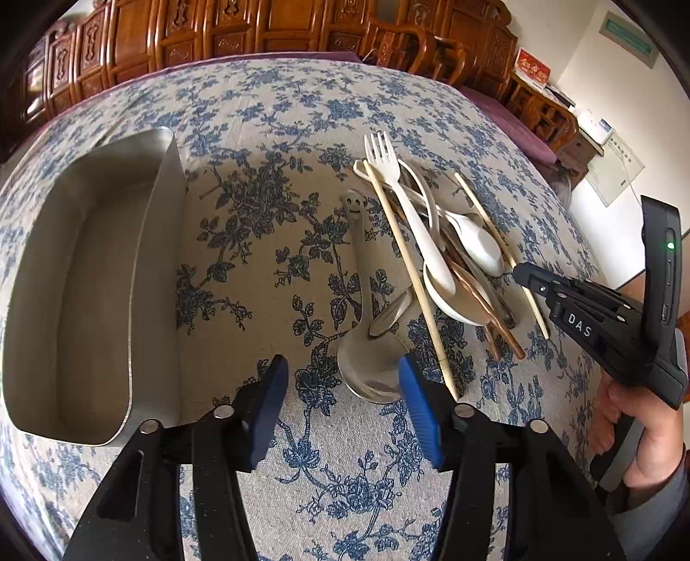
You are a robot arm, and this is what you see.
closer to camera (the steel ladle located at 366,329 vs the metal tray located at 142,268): metal tray
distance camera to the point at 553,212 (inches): 11.4
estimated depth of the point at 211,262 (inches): 6.1
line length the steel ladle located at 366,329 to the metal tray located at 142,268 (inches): 5.0
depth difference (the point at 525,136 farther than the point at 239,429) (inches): 24.9
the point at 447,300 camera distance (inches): 5.9
